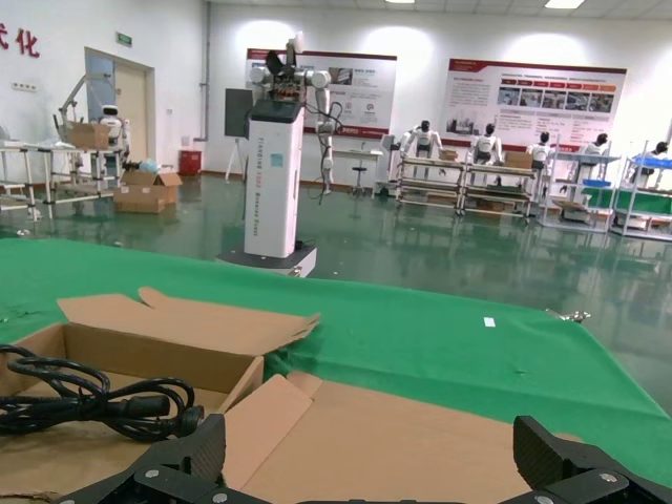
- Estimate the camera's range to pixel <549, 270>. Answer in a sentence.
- The camera is separated from pixel <549, 270> by 377.1 centimetres.
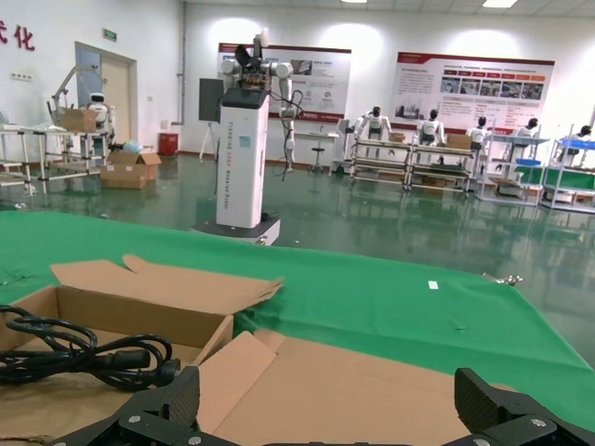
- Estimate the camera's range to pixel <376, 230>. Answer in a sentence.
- The camera is separated from pixel <376, 230> by 377.6 centimetres.
